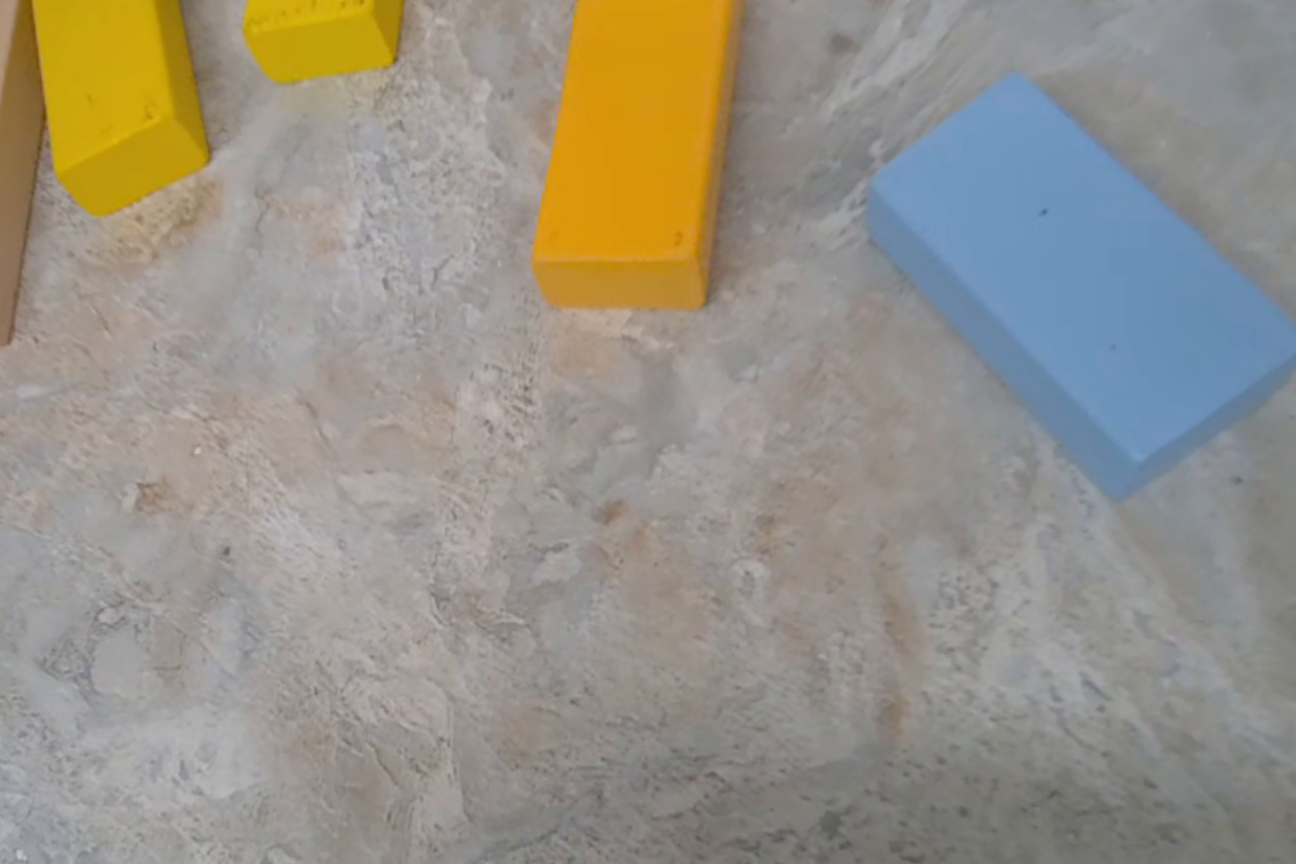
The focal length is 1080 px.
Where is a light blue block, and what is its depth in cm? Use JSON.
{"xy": [1085, 280], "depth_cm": 16.0}
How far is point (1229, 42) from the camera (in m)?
0.180
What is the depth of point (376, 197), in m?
0.222
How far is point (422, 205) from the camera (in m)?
0.218
